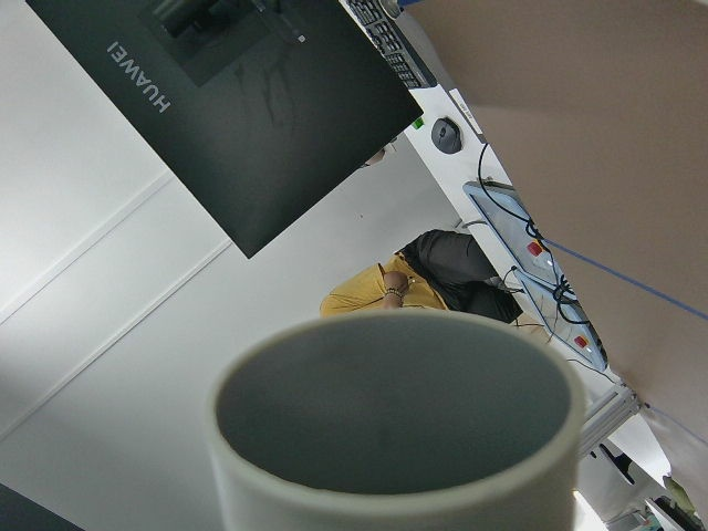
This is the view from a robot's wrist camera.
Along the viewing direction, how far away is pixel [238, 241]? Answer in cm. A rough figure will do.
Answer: Close to 68 centimetres.
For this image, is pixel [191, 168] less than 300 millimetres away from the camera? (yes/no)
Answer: No
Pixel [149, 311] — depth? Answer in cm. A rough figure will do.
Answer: 257 centimetres or so.
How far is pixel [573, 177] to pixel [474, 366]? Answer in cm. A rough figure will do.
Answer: Around 49 centimetres, point to point.
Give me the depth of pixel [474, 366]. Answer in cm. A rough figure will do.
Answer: Looks like 15 centimetres.
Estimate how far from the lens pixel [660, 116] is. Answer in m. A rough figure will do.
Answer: Roughly 0.39 metres from the viewpoint.
